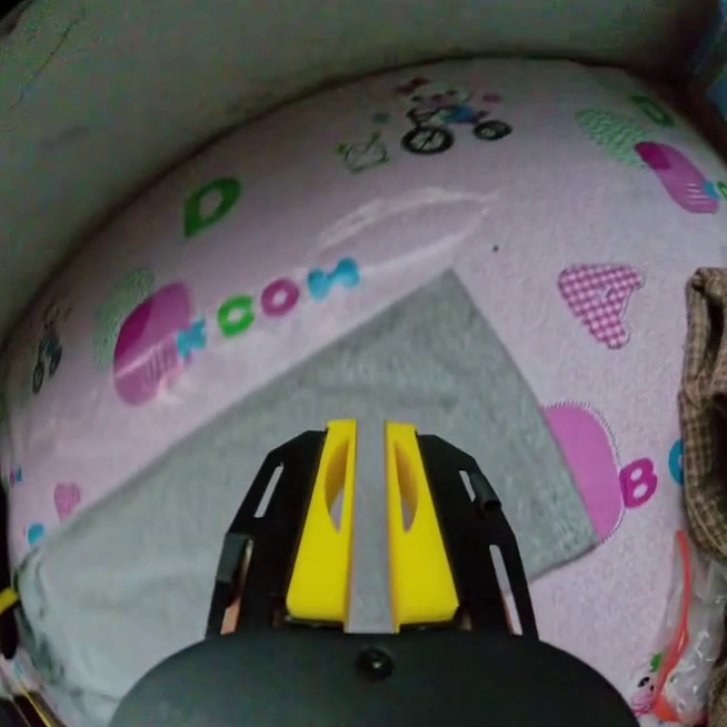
[request] Which of these two is further from the camera: the point at column 225, row 238, the point at column 308, row 396?
[reply] The point at column 225, row 238 is farther.
[request] If I'm looking through this camera, how far away is the point at column 545, row 205? Roughly is fine.
[reply] Roughly 33 cm from the viewpoint.
[request] What distance separates the point at column 446, row 188 from the camera? Roughly is fine.
[reply] Its depth is about 36 cm.
[request] How far off is the point at column 185, row 558 from whoever took this picture? Roughly is fine.
[reply] The point at column 185, row 558 sits about 32 cm away.
[request] If you measured straight from the point at column 518, row 471 to the point at column 308, row 396 with a ruler, what would you get? Roughly is fine.
[reply] Around 23 cm.
[request] Check whether the distance from the camera to the point at column 201, row 240 exceeds 20 cm. (yes/no)
[reply] Yes
